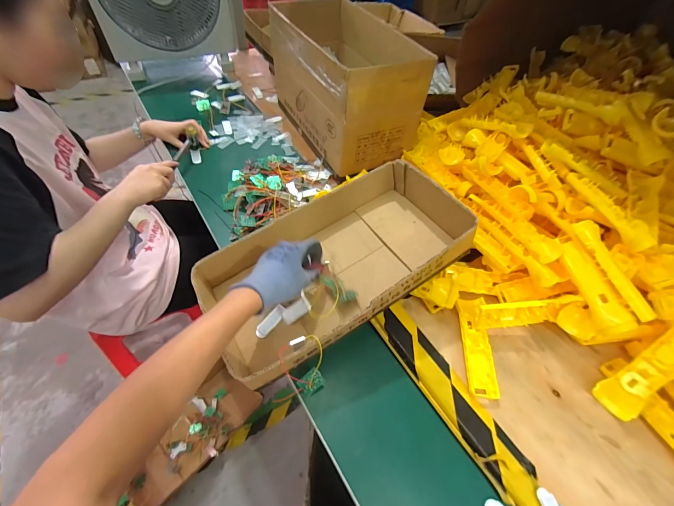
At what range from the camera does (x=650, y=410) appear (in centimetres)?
45.9

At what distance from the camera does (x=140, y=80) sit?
42.00 inches

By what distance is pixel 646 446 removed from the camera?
43.9 centimetres

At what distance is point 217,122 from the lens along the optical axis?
0.89 m

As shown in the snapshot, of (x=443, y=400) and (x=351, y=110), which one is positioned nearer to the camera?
(x=443, y=400)

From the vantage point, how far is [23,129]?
553 millimetres

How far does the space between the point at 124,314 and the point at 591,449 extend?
2.956ft

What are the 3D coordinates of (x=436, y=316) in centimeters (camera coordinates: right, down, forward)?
(17.1, 10.7, 53.7)

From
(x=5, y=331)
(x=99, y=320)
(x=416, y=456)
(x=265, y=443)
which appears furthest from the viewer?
(x=5, y=331)

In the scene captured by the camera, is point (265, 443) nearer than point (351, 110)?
No

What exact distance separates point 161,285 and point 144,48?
814 mm

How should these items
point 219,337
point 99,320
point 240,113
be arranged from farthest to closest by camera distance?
1. point 240,113
2. point 99,320
3. point 219,337

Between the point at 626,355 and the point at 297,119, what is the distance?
33.63 inches

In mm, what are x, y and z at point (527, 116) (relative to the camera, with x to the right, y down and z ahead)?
(401, -288, 651)

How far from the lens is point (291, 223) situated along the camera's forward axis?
56.9 cm

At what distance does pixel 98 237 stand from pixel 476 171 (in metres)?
0.71

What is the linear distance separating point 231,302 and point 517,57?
1046mm

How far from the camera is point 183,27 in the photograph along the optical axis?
100.3 cm

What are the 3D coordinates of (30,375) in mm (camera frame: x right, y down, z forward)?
(-1078, 430, 1122)

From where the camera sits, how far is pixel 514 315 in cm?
50.2

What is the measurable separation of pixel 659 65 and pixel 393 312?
922mm

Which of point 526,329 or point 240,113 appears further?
point 240,113

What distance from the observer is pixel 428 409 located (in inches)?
17.88
